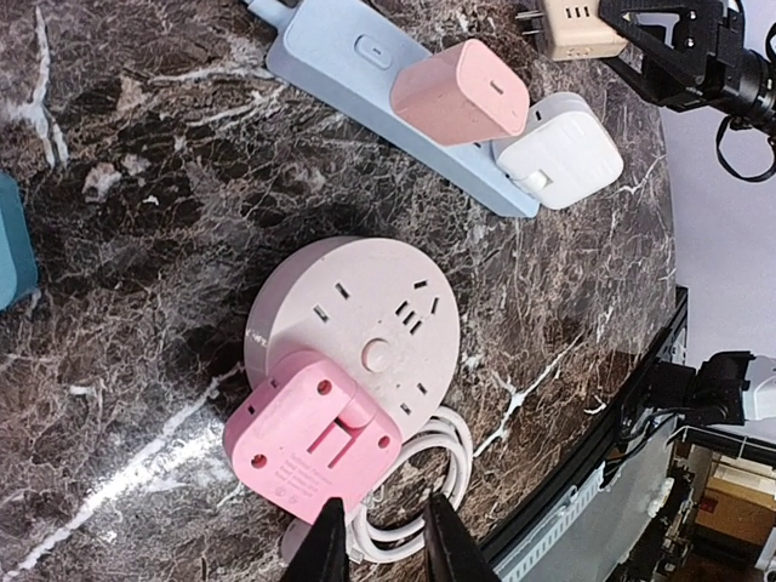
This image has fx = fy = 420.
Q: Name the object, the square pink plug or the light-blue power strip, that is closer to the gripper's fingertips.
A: The square pink plug
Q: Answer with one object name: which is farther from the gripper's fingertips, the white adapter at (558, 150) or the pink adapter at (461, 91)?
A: The white adapter
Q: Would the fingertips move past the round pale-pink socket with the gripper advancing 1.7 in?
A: No
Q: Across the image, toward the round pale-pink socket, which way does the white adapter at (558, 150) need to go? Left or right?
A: Left
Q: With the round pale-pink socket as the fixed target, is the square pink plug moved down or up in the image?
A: Up
